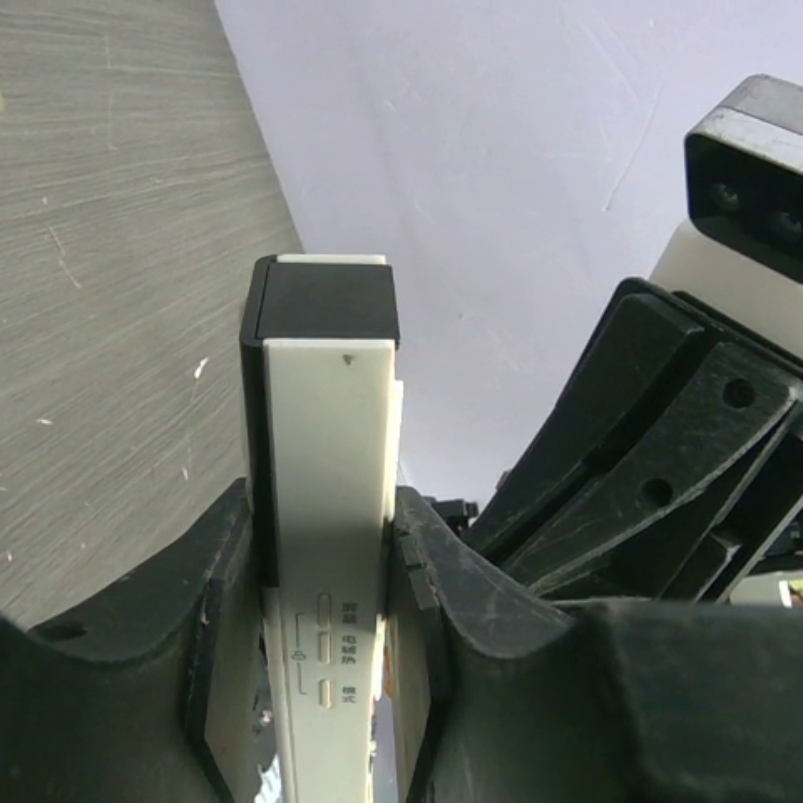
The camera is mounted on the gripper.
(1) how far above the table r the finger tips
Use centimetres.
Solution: I'd estimate 22.7 centimeters.
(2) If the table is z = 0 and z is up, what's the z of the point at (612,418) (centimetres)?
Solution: Its height is 28.3 centimeters.
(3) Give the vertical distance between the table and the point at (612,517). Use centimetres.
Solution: Its height is 27.8 centimeters.
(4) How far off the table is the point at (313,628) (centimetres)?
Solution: Its height is 22.8 centimeters.
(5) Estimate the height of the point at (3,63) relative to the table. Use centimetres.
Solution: Its height is 0.0 centimeters.
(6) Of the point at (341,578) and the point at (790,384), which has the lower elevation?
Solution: It's the point at (341,578).
